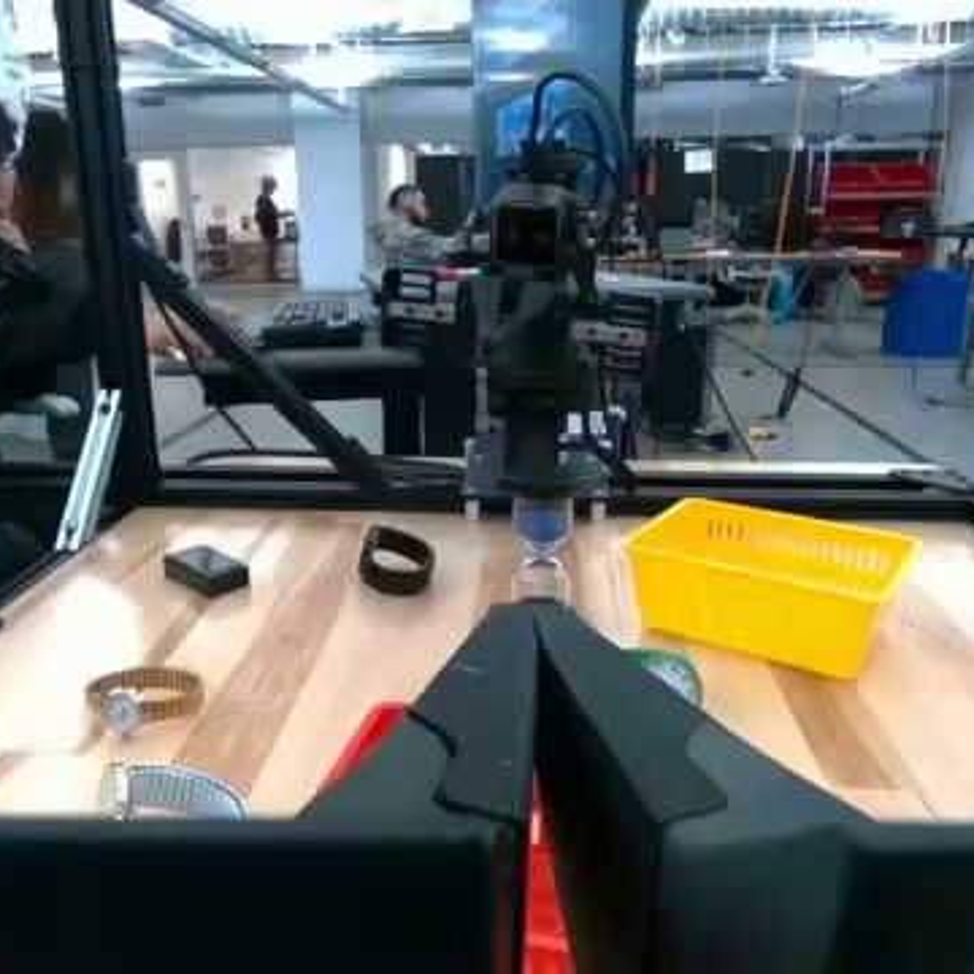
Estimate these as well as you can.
In this wrist-cam shot, is the yellow plastic slotted basket seen at (767, 583) right of the fingers?
Answer: Yes
In the direction the fingers point, how far is the brown-strapped watch seen at (117, 702) ahead of the jaws, in millimetres? Roughly is fine.
Answer: 279
What forward distance along the gripper's pointing direction separates the fingertips from the yellow plastic slotted basket seen at (767, 583), in millimetres? Roughly is fine.
Answer: 346
Up or down, and how much, to bring the fingers in line with the brown-strapped watch seen at (117, 702) in the wrist camera picture, in millimetres? Roughly is fine. Positive means up.
Answer: -196
Tell me the sideways distance I'd have to cover to line up with the brown-strapped watch seen at (117, 702). I need it in millimetres. Roughly is fine. Use signs: + is right.
Answer: -178
